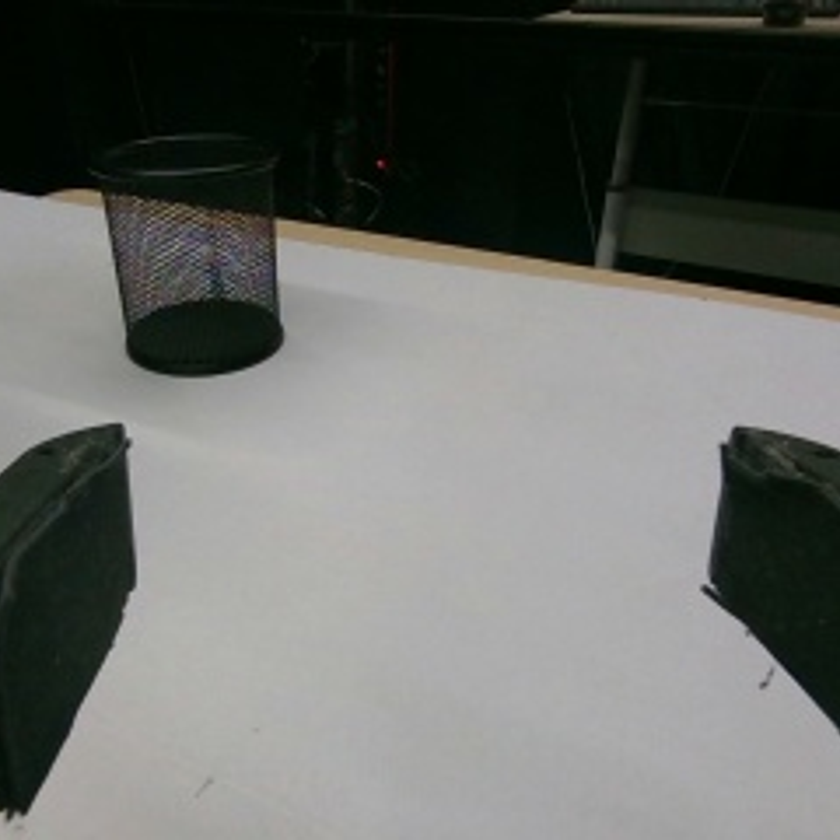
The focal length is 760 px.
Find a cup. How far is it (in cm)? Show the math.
Location: (194, 253)
Edges: (113, 257), (274, 251)
Apparent span = sqrt((274 - 113)**2 + (257 - 251)**2) = 161 px
Real span ~ 7.6 cm
Depth = focal length * real span / apparent span = 760 * 7.6 / 161 = 35.9 cm
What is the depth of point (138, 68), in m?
1.514
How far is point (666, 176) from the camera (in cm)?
214.7
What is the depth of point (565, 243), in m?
2.060
